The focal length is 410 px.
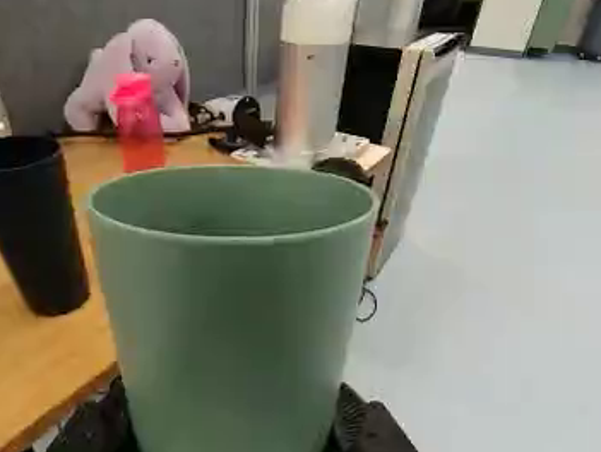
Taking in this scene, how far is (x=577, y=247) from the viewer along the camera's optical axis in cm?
204.6

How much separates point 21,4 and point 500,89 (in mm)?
4777

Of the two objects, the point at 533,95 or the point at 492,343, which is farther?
the point at 533,95

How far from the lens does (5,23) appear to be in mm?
755

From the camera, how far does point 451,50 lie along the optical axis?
1509mm

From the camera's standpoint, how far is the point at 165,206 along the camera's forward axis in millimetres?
132

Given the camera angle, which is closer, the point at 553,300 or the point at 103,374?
the point at 103,374

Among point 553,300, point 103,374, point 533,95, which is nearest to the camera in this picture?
point 103,374

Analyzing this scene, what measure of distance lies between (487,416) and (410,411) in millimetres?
208

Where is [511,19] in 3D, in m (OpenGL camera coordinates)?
(2.703, 2.629, -6.501)

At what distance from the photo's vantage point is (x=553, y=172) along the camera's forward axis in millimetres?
2872

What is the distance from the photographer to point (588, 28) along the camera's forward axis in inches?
263.80

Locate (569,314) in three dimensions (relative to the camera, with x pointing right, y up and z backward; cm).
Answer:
(95.1, -32.7, -159.0)

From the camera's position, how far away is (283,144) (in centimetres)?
81.0

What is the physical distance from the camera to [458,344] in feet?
4.502

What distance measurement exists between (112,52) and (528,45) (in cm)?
700.6

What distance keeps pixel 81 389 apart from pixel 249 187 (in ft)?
1.033

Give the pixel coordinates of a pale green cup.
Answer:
(228, 346)
